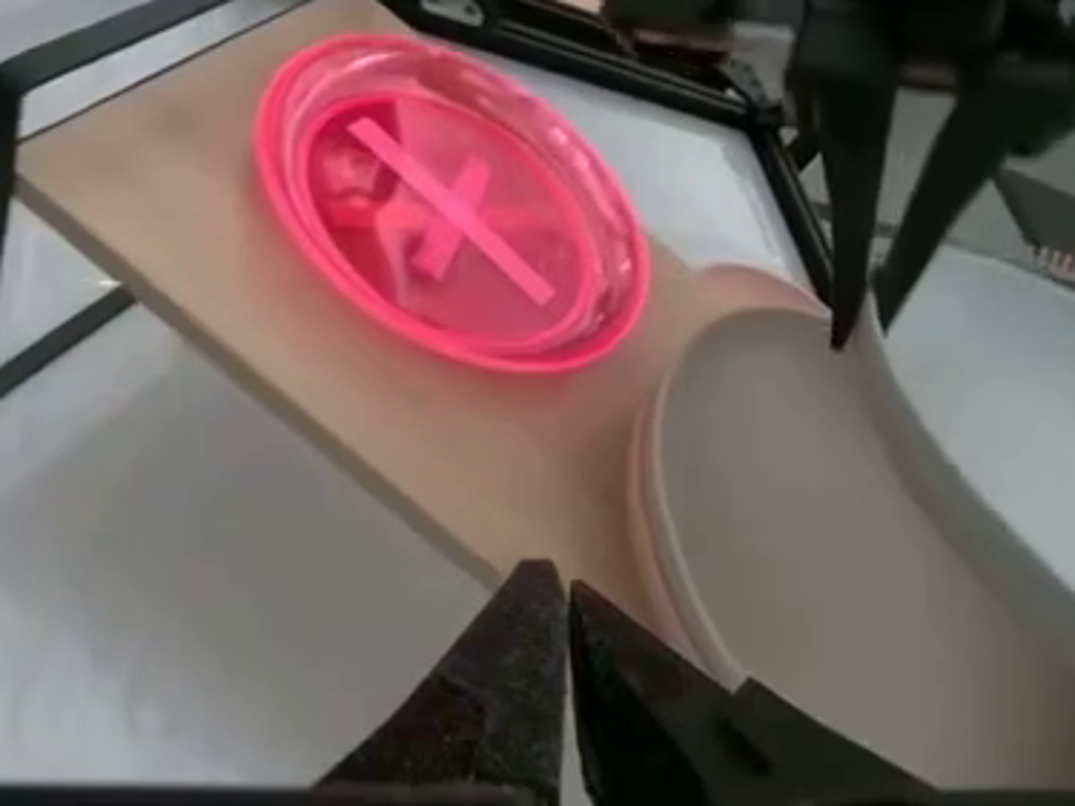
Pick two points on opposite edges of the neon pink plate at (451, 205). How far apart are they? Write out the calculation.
Actual span ≈ 15.6 cm
Opposite edges: (269, 84), (632, 326)
Span in pixels = √((632 − 269)² + (326 − 84)²) = 436 px
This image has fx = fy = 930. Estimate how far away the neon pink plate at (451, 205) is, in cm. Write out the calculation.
Distance from the camera = focal length × actual span / span in pixels = 930 × 15.6 / 436 = 33.3 cm
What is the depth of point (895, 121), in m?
0.252
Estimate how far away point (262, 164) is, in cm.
30.1
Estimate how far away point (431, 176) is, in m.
0.354
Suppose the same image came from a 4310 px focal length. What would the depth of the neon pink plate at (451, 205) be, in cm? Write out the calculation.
Distance from the camera = focal length × actual span / span in pixels = 4310 × 15.6 / 436 = 154.2 cm
